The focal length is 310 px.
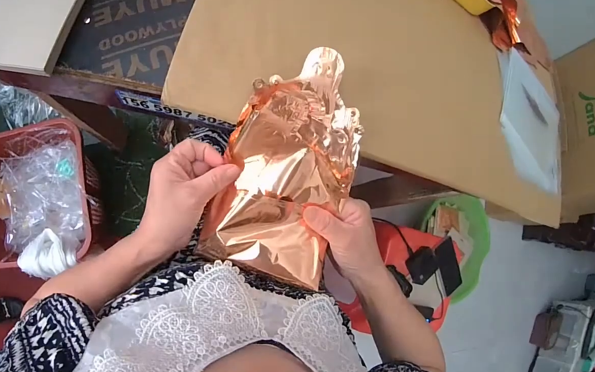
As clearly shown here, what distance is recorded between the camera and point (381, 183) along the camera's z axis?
738mm

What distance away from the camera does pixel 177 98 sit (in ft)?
0.96

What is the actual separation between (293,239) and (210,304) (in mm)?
118

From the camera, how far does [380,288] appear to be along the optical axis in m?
0.34

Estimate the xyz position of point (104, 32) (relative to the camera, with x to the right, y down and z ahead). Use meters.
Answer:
(-0.213, -0.175, 0.273)

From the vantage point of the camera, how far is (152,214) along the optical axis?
0.905ft

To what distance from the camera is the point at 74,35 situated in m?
0.26

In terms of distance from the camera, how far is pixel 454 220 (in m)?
1.31

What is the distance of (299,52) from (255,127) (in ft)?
0.37

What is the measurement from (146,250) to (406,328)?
31.8cm

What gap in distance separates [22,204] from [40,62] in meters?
0.58

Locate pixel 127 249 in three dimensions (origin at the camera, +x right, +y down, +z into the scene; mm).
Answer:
(-165, 66, 272)

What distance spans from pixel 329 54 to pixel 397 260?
23.16 inches

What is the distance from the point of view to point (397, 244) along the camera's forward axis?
2.496 ft

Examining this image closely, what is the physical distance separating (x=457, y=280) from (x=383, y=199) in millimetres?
367

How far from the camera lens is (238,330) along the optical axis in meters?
0.24

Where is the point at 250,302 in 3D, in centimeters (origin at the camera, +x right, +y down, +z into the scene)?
(-3.9, 10.6, 26.7)

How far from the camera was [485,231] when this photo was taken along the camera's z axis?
50.51 inches
